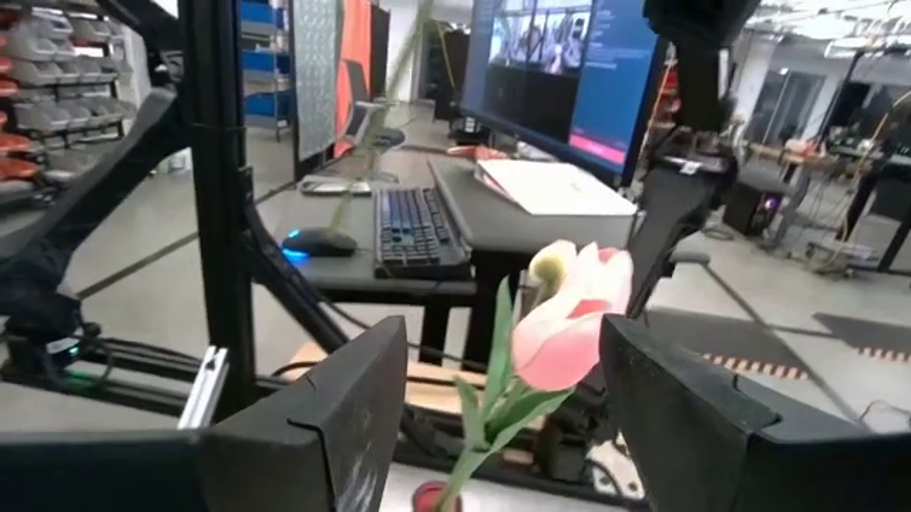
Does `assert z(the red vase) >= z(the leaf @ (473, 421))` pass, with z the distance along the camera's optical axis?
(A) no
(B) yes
B
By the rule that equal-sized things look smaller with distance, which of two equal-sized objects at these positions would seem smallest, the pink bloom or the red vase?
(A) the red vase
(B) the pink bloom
A
